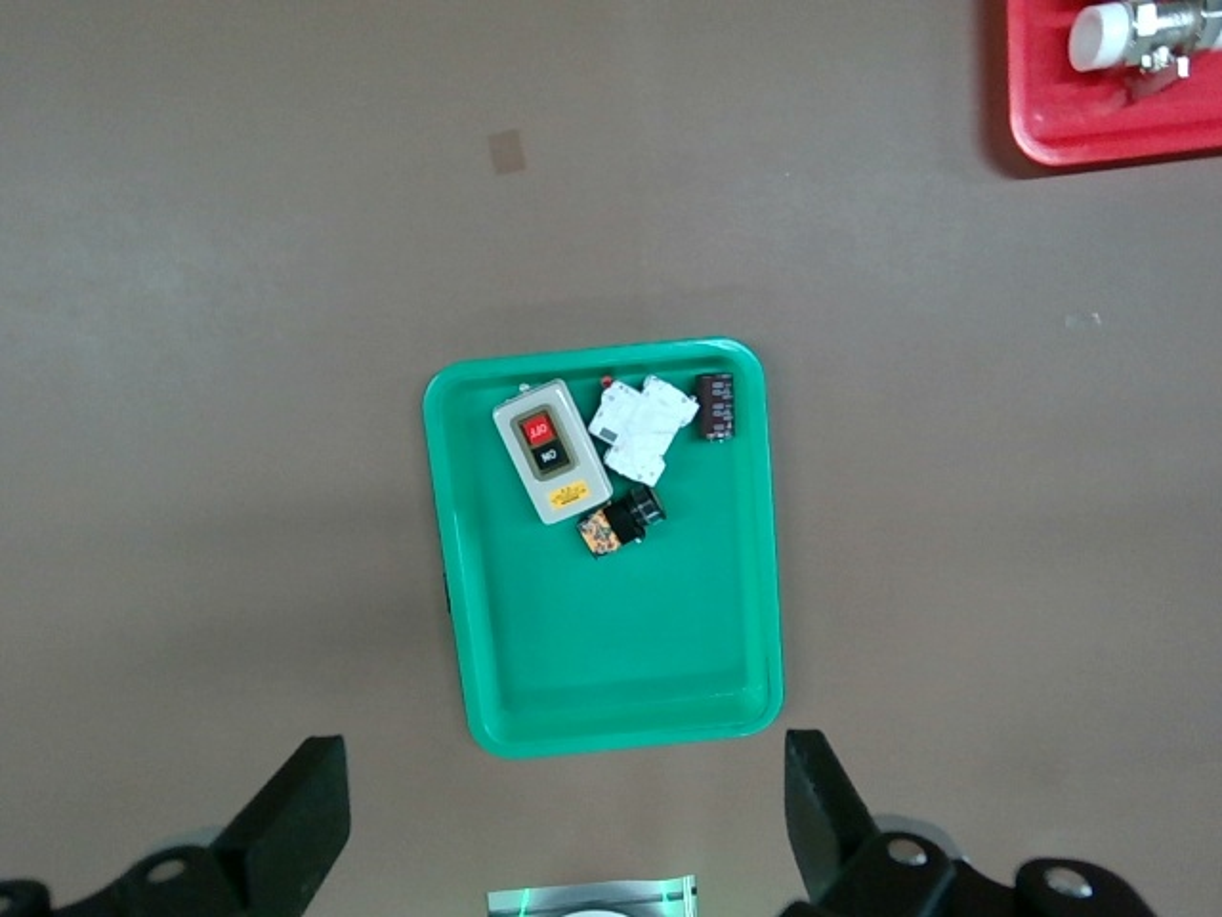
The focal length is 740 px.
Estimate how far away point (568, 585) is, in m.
0.617
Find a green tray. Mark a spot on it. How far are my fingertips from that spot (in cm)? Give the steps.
Where the fingertips would meet: at (570, 746), depth ≈ 16.4 cm
Green tray: at (646, 644), depth ≈ 62.8 cm
Ahead = object depth - fingertip depth = 62.8 - 16.4 = 46.4 cm
Right of the fingertips ≈ 3.5 cm
Down from the fingertips ≈ 8.9 cm
Total distance = √(ahead² + right² + down²) = √(46.4² + 3.5² + 8.9²) = 47.4 cm
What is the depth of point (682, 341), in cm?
56.1
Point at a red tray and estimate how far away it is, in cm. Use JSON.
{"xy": [1072, 119], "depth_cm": 55.2}
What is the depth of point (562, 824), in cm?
66.1
